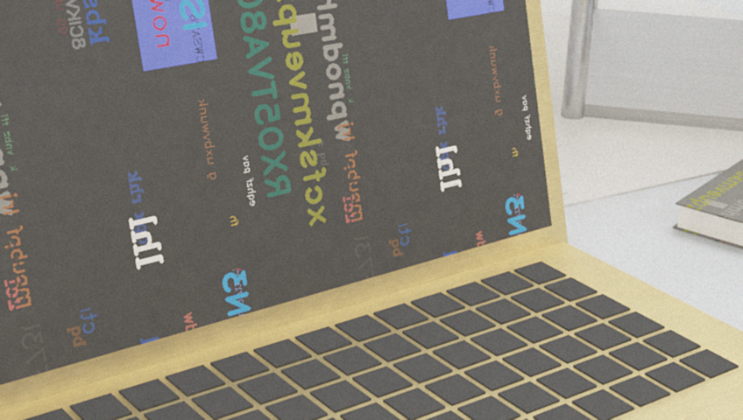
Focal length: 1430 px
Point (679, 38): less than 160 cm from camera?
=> yes
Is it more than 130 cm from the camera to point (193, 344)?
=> no
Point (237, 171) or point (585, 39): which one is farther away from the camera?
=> point (585, 39)
